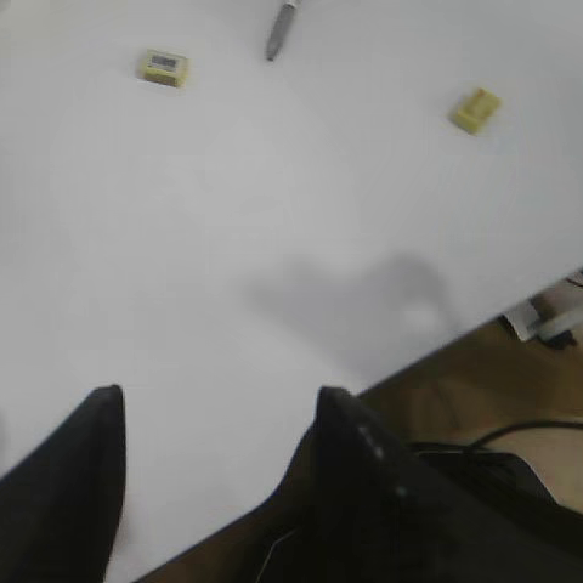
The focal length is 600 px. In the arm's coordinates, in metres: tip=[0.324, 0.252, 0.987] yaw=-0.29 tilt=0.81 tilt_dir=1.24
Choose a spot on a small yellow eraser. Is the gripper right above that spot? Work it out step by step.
Small yellow eraser: at (476, 109)
Spot straight below the gripper: (193, 511)
Offset right in the image ≈ 0.197 m
Offset up in the image ≈ 0.270 m
Image right, in the arm's axes = (cos(yaw), sin(yaw)) = (cos(-0.29), sin(-0.29)) = (0.958, -0.286)
Image up, in the arm's axes = (-sin(yaw), cos(yaw)) = (0.286, 0.958)
Move = offset right × image right + offset up × image up = 0.197 × (0.958, -0.286) + 0.270 × (0.286, 0.958) = (0.266, 0.202) m
Goal = tip + move = (0.324, 0.252) + (0.266, 0.202) = (0.590, 0.454) m
Distance to move = √(0.266² + 0.202²) = 0.334 m
Lined up (within 0.02 m)? 0.334 ≥ 0.02, so no
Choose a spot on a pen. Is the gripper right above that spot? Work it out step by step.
Pen: at (282, 29)
Spot straight below the gripper: (193, 511)
Offset right in the image ≈ 0.062 m
Offset up in the image ≈ 0.348 m
Image right, in the arm's axes = (cos(yaw), sin(yaw)) = (cos(-0.29), sin(-0.29)) = (0.958, -0.286)
Image up, in the arm's axes = (-sin(yaw), cos(yaw)) = (0.286, 0.958)
Move = offset right × image right + offset up × image up = 0.062 × (0.958, -0.286) + 0.348 × (0.286, 0.958) = (0.159, 0.316) m
Goal = tip + move = (0.324, 0.252) + (0.159, 0.316) = (0.483, 0.568) m
Distance to move = √(0.159² + 0.316²) = 0.354 m
Lined up (within 0.02 m)? 0.354 ≥ 0.02, so no
